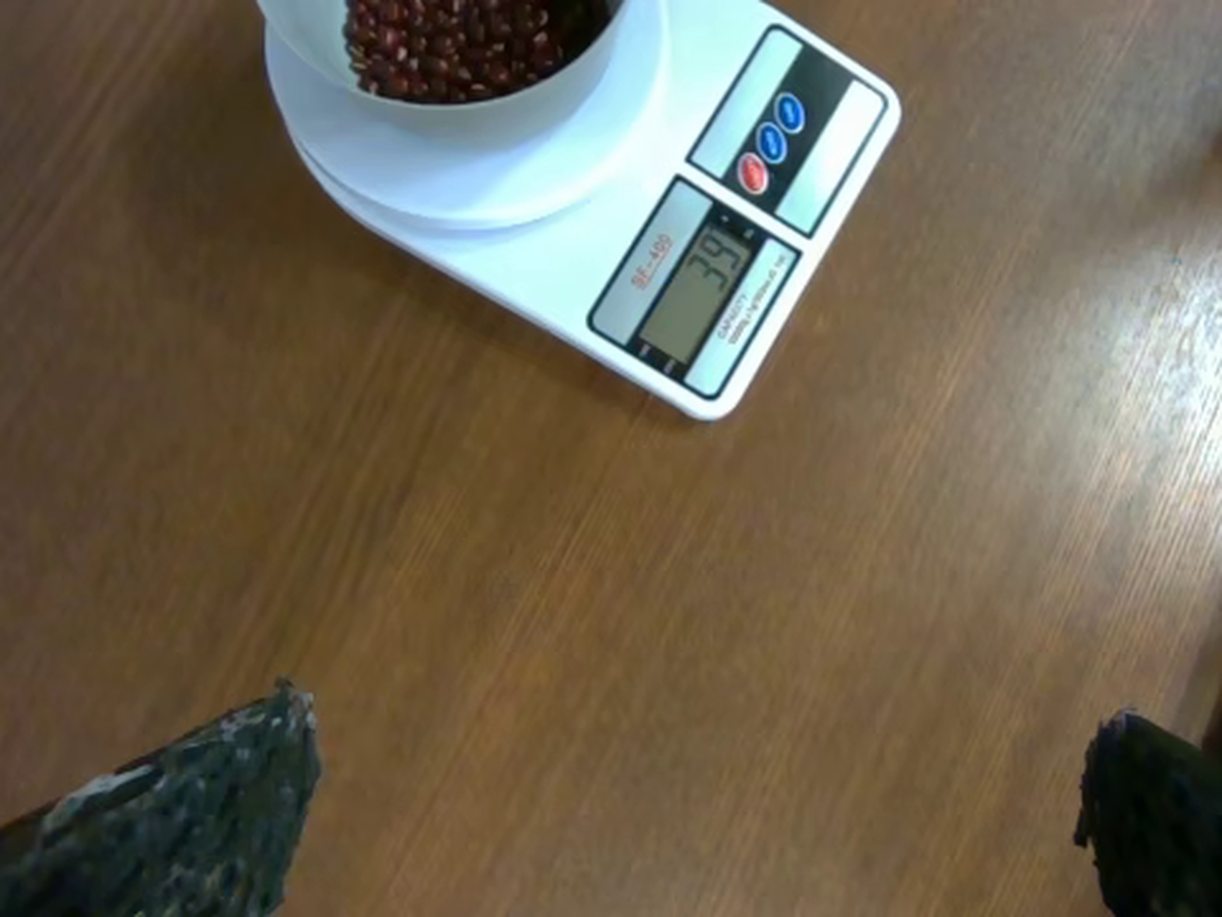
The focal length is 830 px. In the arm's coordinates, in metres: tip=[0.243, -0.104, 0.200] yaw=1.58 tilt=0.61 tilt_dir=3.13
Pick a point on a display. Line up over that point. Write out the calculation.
Display: at (709, 271)
Spot straight below the gripper: (702, 642)
Gap right in the image ≈ 0.000 m
Gap up in the image ≈ 0.135 m
Image right, in the arm's axes = (cos(yaw), sin(yaw)) = (cos(1.58), sin(1.58)) = (-0.009, 1.000)
Image up, in the arm's axes = (-sin(yaw), cos(yaw)) = (-1.000, -0.009)
Move = gap right · image right + gap up · image up = 0.000 · (-0.009, 1.000) + 0.135 · (-1.000, -0.009) = (-0.135, -0.001) m
Target = tip + move = (0.243, -0.104) + (-0.135, -0.001) = (0.108, -0.105) m
Length of the move = √((-0.135)² + (-0.001)²) = 0.135 m
Lined up to begin with (within 0.02 m)? 0.135 ≥ 0.02, so no
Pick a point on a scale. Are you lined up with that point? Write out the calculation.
Scale: at (637, 215)
Spot straight below the gripper: (702, 642)
Gap right in the image ≈ -0.026 m
Gap up in the image ≈ 0.154 m
Image right, in the arm's axes = (cos(yaw), sin(yaw)) = (cos(1.58), sin(1.58)) = (-0.009, 1.000)
Image up, in the arm's axes = (-sin(yaw), cos(yaw)) = (-1.000, -0.009)
Move = gap right · image right + gap up · image up = -0.026 · (-0.009, 1.000) + 0.154 · (-1.000, -0.009) = (-0.154, -0.027) m
Target = tip + move = (0.243, -0.104) + (-0.154, -0.027) = (0.089, -0.131) m
Length of the move = √((-0.154)² + (-0.027)²) = 0.156 m
Lined up (within 0.02 m)? 0.156 ≥ 0.02, so no
